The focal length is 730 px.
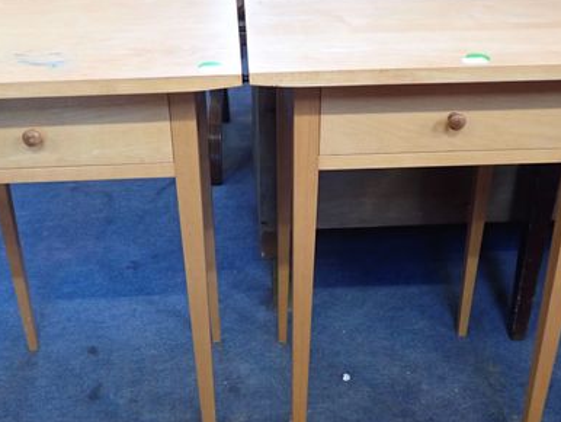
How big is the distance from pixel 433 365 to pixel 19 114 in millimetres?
906

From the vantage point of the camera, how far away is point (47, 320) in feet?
4.90

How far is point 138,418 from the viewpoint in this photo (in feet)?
4.18

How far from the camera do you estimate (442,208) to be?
149 cm

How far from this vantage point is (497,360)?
140cm

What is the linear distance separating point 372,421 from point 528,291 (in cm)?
38

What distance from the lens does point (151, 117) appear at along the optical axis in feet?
2.70

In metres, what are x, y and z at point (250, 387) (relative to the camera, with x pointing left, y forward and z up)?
(0.05, 1.34, -0.32)

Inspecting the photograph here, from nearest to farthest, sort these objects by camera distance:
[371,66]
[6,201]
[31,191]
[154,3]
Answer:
[371,66], [154,3], [6,201], [31,191]

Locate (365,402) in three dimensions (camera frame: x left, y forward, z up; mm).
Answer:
(-149, 1309, -335)

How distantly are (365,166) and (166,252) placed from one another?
0.91 meters

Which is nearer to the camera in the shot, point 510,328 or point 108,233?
point 510,328

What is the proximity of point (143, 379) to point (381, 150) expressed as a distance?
0.72 meters

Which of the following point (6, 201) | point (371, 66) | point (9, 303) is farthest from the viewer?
point (9, 303)

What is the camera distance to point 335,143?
2.81ft

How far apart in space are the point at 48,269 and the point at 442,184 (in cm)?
88

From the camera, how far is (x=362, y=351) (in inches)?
55.9

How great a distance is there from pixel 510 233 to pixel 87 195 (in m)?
1.07

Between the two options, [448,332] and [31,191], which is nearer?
[448,332]

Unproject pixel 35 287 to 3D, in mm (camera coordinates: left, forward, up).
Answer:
(529, 1583, -164)

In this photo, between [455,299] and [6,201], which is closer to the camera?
[6,201]

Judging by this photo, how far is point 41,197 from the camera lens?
1.91m

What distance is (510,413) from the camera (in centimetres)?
129
